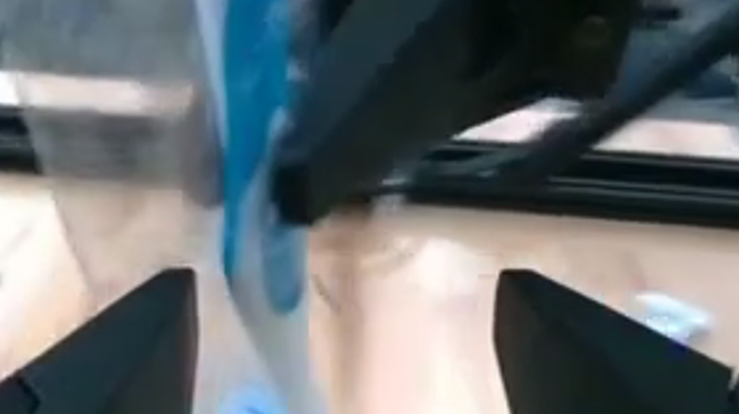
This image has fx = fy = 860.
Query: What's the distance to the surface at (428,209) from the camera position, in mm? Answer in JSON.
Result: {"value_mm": 580}
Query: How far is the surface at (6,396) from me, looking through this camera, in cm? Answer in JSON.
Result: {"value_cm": 7.0}
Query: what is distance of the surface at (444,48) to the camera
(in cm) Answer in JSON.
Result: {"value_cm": 11.6}
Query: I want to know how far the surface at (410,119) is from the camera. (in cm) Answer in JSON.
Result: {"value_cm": 11.7}
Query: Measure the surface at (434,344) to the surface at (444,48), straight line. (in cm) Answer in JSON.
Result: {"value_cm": 35.4}
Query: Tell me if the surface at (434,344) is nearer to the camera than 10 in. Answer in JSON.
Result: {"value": false}
